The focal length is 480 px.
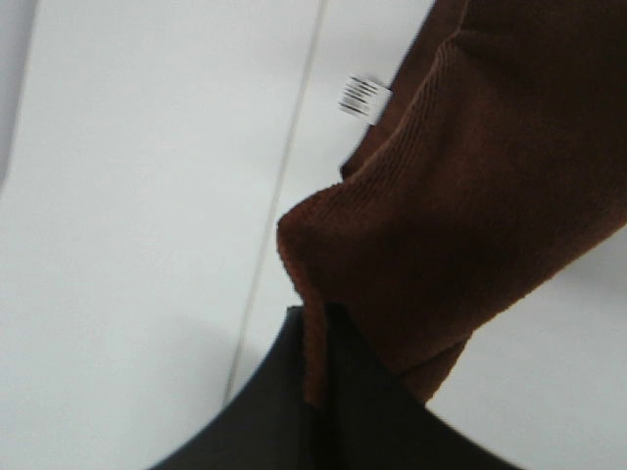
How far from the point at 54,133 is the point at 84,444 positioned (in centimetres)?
41.0

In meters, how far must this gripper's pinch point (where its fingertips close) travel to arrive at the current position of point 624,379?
0.203

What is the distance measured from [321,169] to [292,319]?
270 mm

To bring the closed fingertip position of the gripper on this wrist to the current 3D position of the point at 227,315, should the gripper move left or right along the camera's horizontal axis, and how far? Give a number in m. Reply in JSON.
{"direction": "left", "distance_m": 0.075}

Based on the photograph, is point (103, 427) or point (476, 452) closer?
point (476, 452)

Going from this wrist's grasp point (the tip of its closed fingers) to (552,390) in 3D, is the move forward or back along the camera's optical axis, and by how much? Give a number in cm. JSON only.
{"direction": "forward", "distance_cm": 14.2}

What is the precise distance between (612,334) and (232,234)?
0.968ft

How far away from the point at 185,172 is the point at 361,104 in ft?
0.701

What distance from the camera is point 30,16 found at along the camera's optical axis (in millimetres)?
759

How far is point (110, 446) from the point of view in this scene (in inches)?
22.03

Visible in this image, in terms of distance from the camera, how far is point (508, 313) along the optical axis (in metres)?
0.278

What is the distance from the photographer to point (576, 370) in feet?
0.838

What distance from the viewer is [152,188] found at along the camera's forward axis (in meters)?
0.520

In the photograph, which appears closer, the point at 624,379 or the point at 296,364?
the point at 296,364

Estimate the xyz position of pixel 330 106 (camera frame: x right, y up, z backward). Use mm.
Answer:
(15, 82, -369)

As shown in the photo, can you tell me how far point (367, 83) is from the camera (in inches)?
13.65

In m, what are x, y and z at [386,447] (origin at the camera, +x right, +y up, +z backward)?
(0.010, -0.030, -0.063)

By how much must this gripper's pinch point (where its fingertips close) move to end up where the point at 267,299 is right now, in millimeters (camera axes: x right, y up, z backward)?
(-37, -40, -284)

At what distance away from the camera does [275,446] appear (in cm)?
6.4

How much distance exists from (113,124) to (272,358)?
21.85 inches

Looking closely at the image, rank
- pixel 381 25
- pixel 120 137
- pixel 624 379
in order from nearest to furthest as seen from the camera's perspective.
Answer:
pixel 624 379, pixel 381 25, pixel 120 137

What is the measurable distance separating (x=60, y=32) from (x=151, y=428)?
1.779 feet

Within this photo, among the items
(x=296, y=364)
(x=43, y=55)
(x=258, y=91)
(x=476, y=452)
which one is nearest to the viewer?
(x=476, y=452)

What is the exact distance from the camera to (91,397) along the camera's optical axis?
23.10 inches

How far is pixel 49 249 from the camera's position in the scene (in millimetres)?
676

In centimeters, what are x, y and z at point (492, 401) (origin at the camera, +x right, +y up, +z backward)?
(10.5, -10.9, -28.3)

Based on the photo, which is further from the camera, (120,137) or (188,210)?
(120,137)
